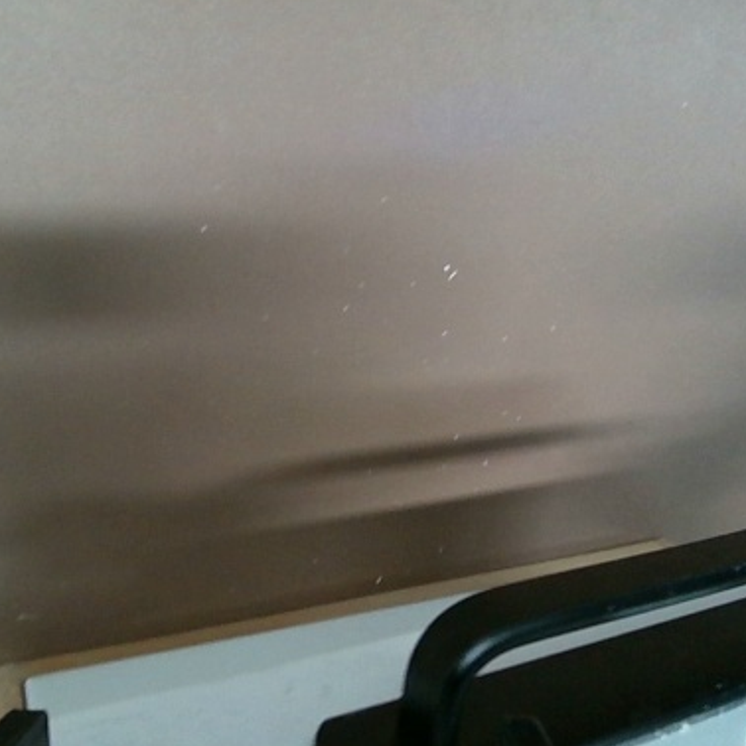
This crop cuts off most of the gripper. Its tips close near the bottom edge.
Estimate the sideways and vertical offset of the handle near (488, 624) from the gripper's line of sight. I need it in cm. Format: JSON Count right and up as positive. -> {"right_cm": 5.3, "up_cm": 1.3}
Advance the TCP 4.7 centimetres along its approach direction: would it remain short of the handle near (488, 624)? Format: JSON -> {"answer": false}
